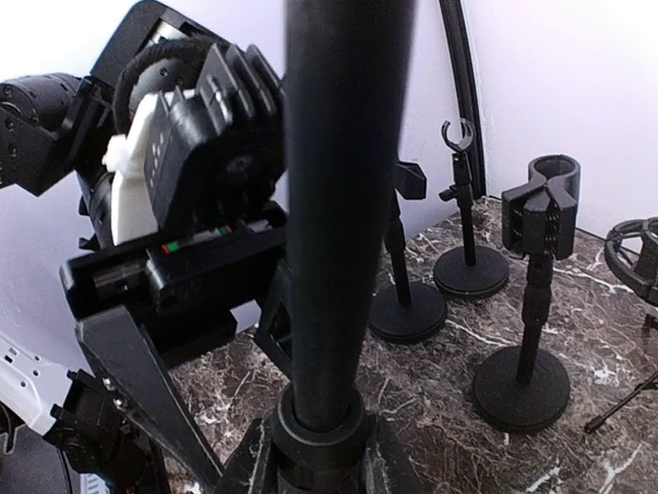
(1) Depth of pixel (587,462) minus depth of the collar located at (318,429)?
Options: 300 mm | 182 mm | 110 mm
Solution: 182 mm
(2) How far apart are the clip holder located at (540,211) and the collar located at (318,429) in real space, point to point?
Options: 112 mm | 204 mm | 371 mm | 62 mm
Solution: 204 mm
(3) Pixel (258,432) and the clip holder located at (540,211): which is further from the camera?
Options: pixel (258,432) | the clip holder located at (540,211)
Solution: the clip holder located at (540,211)
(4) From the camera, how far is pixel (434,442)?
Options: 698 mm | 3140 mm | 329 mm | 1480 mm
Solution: 329 mm
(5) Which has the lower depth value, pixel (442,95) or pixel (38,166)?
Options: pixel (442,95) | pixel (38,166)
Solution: pixel (38,166)
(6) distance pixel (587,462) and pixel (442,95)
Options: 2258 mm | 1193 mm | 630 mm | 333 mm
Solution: 630 mm
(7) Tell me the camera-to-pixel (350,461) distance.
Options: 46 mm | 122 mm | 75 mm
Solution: 75 mm
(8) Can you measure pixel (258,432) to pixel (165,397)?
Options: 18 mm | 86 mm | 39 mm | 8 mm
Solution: 39 mm
